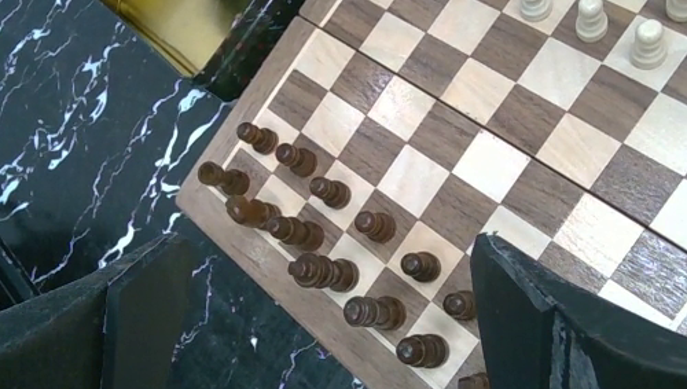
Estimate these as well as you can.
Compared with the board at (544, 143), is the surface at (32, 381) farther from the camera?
Nope
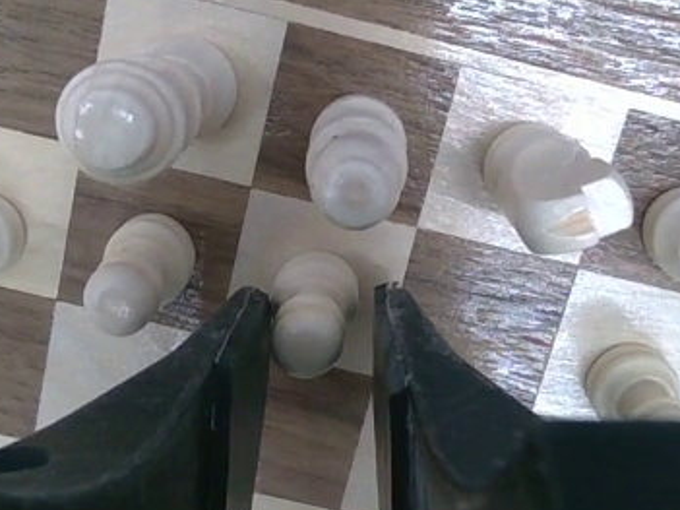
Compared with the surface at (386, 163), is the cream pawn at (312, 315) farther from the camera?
Yep
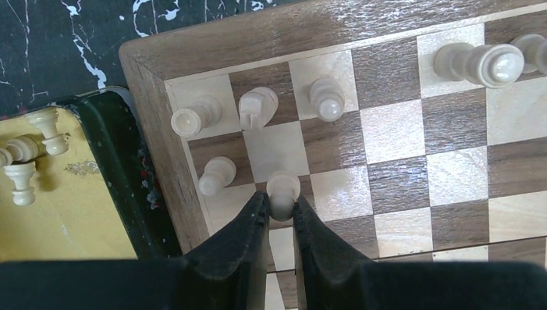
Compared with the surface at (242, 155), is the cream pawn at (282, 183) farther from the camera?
Nope
